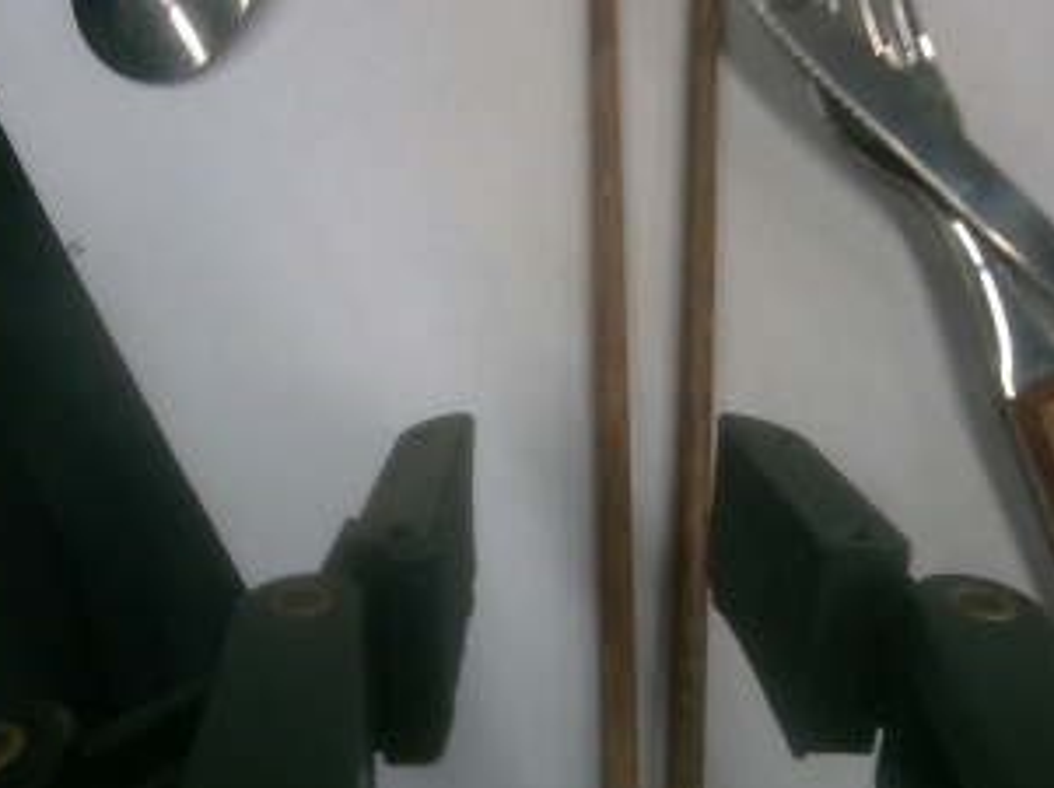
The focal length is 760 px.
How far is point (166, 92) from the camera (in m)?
0.147
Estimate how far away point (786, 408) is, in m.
0.143
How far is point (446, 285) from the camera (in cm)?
14.5
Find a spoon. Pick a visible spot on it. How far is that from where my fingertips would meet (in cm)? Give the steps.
Where the fingertips would meet: pixel (584, 464), depth ≈ 11.2 cm
Spoon: pixel (155, 40), depth ≈ 14.7 cm
Ahead = object depth - fingertip depth = 14.7 - 11.2 = 3.5 cm
Right of the fingertips ≈ -8.1 cm
Down from the fingertips ≈ -8.1 cm
Total distance = √(ahead² + right² + down²) = √(3.5² + (-8.1)² + (-8.1)²) = 12.0 cm
